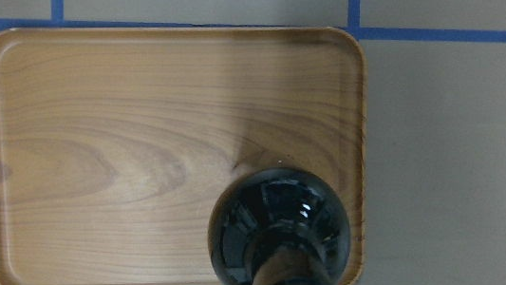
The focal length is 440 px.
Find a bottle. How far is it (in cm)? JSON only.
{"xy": [279, 233], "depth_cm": 19.3}
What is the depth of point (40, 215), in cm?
36.6
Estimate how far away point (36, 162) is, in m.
0.361
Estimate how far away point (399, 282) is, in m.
0.385
